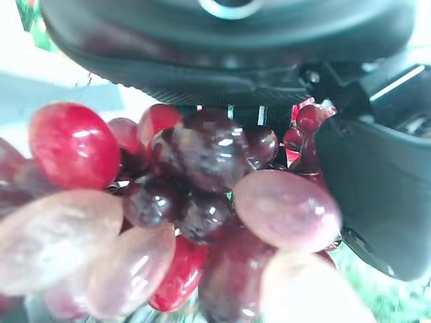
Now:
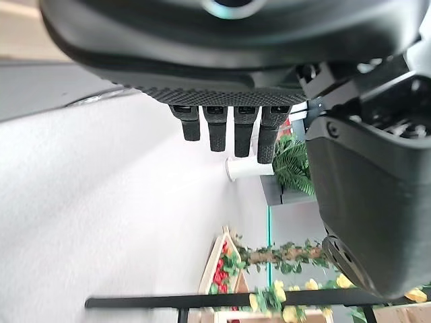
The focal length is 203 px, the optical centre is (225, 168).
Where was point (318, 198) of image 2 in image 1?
on the gripper
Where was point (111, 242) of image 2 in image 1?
out of view
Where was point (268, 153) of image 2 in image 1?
moved
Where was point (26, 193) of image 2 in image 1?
out of view
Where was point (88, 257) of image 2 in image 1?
out of view
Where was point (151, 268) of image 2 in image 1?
out of view
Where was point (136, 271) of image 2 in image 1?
out of view
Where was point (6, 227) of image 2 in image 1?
out of view
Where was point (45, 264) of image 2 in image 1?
out of view
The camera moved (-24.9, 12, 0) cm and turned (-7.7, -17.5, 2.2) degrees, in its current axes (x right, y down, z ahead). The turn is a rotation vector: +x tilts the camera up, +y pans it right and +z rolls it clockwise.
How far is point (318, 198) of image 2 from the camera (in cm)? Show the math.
In image 1: it moves with the camera, so can't triangulate
Depth by eye ≈ 7.8 cm
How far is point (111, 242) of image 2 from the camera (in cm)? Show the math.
In image 1: out of view, so can't triangulate
Depth by eye ≈ 68.1 cm
